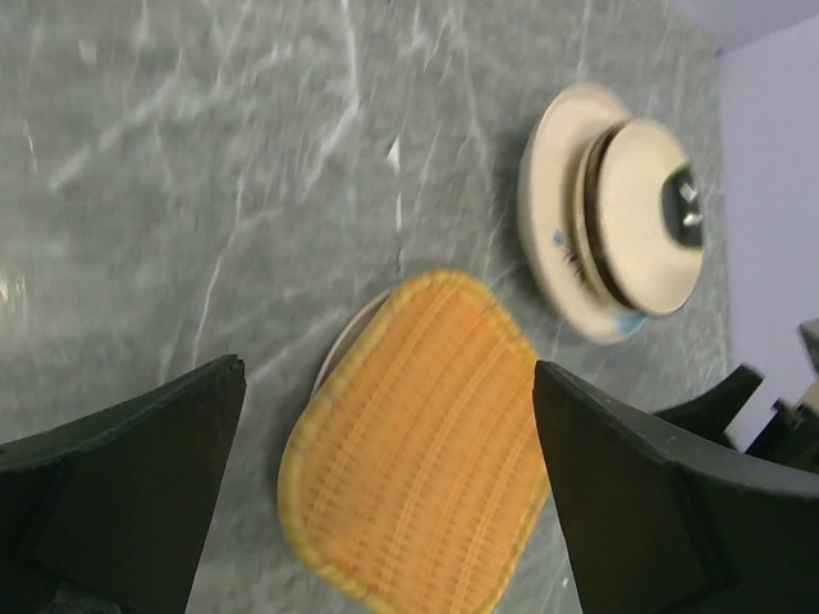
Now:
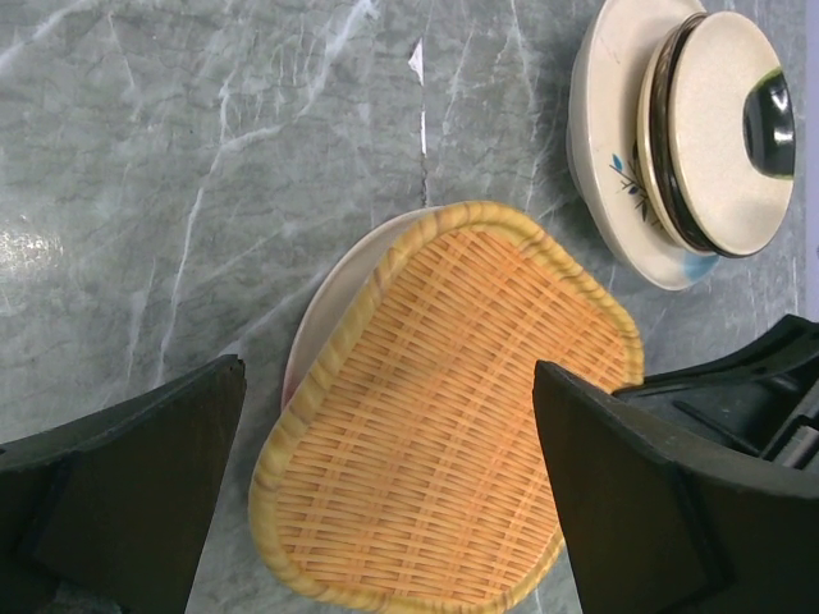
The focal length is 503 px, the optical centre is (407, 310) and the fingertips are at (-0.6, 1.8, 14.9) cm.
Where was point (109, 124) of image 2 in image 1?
[150, 211]
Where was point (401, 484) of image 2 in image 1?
[387, 489]
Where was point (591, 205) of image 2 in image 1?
[537, 271]
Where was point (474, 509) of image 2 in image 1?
[440, 528]
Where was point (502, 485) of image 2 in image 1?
[463, 509]
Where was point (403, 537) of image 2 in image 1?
[386, 539]
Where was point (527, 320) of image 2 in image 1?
[483, 367]
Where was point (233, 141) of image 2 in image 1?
[246, 222]
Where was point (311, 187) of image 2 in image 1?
[307, 258]
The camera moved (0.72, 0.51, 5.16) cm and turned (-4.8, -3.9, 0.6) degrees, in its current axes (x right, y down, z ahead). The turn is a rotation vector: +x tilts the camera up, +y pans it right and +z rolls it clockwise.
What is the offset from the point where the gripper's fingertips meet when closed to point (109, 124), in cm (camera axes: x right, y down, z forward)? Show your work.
Same point in image 1: (150, 211)
Lens distortion: small
With the camera's turn undone = (150, 211) rotated by (4.8, 3.9, -0.6) degrees = (186, 173)
Disparity in x = 186 - 109 = 77 px
Pixels from centre = 186 - 407 = -221 px
Depth = (focal length * move right - pixels from centre * move ahead) / disparity = (503 * 0.72 - (-221) * 5.16) / 77 = (362.16 - (-1140.36)) / 77 = 1502.52 / 77 = 19.5 cm
Right of the camera ≈ -11.7 cm
Down from the camera ≈ -7.3 cm
Offset = (right, down, depth) - fingertips = (-11.7, -7.3, 19.5) - (-0.6, 1.8, 14.9) = (-11.1, -9.1, 4.6) cm
Is that point where the fingertips would close? no
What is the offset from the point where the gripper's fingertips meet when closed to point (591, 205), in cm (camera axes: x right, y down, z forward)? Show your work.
Same point in image 1: (537, 271)
Lens distortion: small, but the point shifts too little to triangulate reliably
Estimated depth ≈ 29.8 cm
Right of the camera = (x - centre x) * depth / focal length = (591 - 407) * 29.8 / 503 = 10.9 cm
Down from the camera = (y - centre y) * depth / focal length = (205 - 310) * 29.8 / 503 = -6.2 cm
Offset = (right, down, depth) - fingertips = (10.9, -6.2, 29.8) - (-0.6, 1.8, 14.9) = (11.5, -8.0, 14.9) cm
Is that point where the fingertips would close? no
